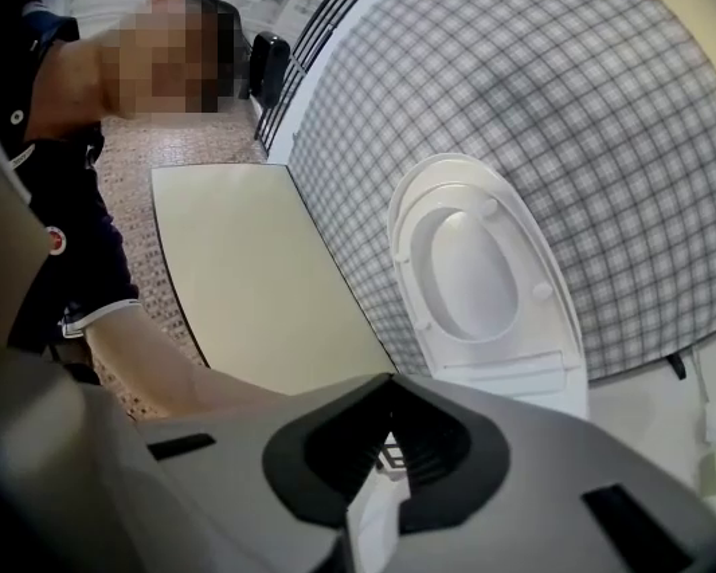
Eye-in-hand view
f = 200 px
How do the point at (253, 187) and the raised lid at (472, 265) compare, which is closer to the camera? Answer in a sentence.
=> In this photo, of the point at (253, 187) and the raised lid at (472, 265), the one closer to the camera is the raised lid at (472, 265).
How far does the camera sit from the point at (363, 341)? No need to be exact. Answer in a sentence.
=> The point at (363, 341) has a depth from the camera of 123 cm.
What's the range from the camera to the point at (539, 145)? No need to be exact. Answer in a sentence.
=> The point at (539, 145) appears at a camera distance of 33 cm.
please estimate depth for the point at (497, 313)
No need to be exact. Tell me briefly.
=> The point at (497, 313) is at a depth of 40 cm.
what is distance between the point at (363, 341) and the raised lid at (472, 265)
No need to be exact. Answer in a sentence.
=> The straight-line distance between the point at (363, 341) and the raised lid at (472, 265) is 92 cm.
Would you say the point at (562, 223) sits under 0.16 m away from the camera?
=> No
